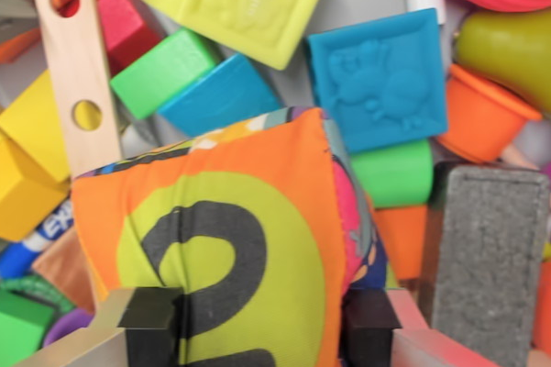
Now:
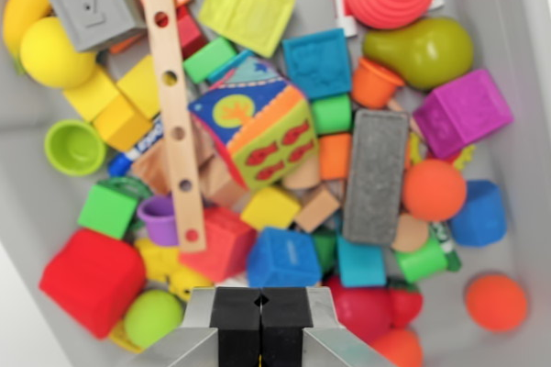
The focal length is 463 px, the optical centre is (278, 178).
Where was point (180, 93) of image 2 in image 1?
[107, 140]
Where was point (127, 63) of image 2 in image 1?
[18, 83]
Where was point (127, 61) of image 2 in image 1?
[18, 78]
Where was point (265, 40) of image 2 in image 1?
[274, 35]
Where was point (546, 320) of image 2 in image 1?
out of view
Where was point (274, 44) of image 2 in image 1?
[293, 43]
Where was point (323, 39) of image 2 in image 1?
[392, 33]
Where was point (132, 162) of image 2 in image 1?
[36, 256]
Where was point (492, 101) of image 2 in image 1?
out of view
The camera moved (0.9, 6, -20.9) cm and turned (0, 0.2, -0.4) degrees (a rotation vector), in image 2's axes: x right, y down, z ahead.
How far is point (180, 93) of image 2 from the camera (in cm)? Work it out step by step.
Match in image 1: (107, 140)
Lens distortion: small
Without the rotation = (107, 140) rotated by (0, -0.2, 0.4) degrees = (105, 139)
Shift in x = 105 - 180 = -75 px
Pixels from centre = 105 - 278 = -173 px
Depth = (focal length * move right - pixels from centre * move ahead) / shift = (463 * 0.9 - (-173) * (-20.9)) / (-75) = (416.7 - 3615.7) / (-75) = -3199 / (-75) = 42.7 cm
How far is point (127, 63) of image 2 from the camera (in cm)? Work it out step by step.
Match in image 1: (18, 83)
Lens distortion: small
Without the rotation = (18, 83) rotated by (0, -0.2, 0.4) degrees = (17, 81)
Shift in x = 17 - 127 = -110 px
Pixels from centre = 17 - 278 = -261 px
Depth = (focal length * move right - pixels from centre * move ahead) / shift = (463 * 0.9 - (-261) * (-20.9)) / (-110) = (416.7 - 5454.9) / (-110) = -5038.2 / (-110) = 45.8 cm
